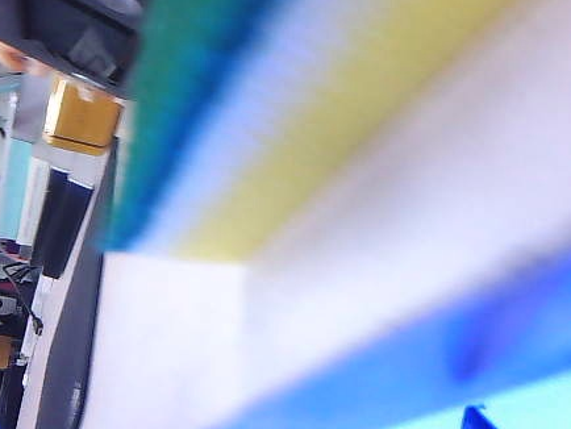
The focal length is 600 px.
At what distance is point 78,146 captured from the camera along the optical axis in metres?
0.567

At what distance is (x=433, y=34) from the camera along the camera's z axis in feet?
0.221

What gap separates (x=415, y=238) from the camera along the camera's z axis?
3.06 inches

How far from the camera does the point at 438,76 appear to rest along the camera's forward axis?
2.92 inches

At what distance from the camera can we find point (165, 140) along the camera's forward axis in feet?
0.287

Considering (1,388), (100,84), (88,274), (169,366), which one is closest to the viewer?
(169,366)

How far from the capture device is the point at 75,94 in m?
0.519

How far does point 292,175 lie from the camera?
0.096 m

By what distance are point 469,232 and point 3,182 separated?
73.1 cm

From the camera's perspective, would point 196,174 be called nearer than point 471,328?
No

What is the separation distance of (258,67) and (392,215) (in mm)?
28

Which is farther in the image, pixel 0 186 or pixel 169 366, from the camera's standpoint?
pixel 0 186

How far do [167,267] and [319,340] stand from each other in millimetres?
127

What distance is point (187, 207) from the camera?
0.344 ft

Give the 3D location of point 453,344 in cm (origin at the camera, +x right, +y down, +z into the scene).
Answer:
(2.0, 1.5, 7.2)

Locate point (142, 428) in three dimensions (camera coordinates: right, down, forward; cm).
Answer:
(-4.5, 6.8, 19.5)

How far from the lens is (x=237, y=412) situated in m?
0.122

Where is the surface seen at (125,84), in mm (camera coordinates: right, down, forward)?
(-73, -59, 269)

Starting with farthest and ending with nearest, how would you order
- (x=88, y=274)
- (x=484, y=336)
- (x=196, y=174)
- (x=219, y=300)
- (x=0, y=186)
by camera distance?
(x=0, y=186) → (x=88, y=274) → (x=219, y=300) → (x=196, y=174) → (x=484, y=336)

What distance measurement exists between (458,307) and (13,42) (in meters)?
0.258

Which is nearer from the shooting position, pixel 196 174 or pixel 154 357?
pixel 196 174

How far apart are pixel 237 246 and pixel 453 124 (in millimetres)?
58
